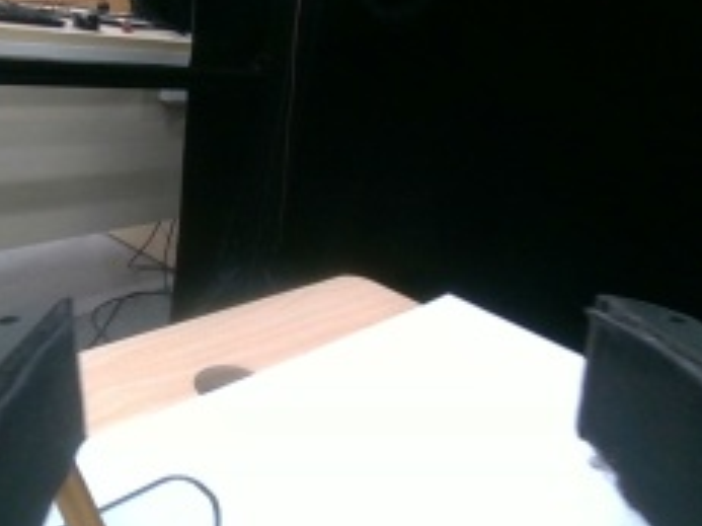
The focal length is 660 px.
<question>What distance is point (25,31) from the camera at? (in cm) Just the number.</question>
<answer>126.2</answer>
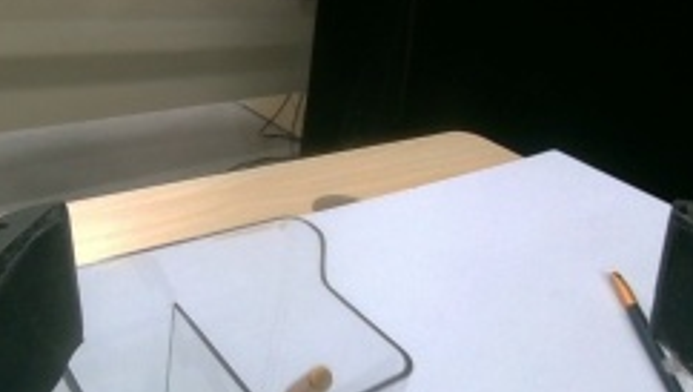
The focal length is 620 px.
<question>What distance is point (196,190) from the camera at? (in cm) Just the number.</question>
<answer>44.7</answer>
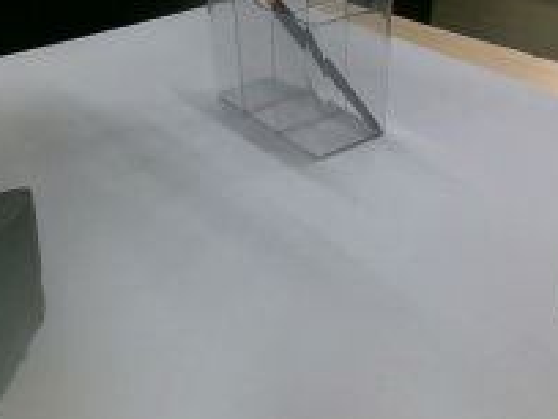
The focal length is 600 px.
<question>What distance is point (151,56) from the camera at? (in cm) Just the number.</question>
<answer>52.9</answer>
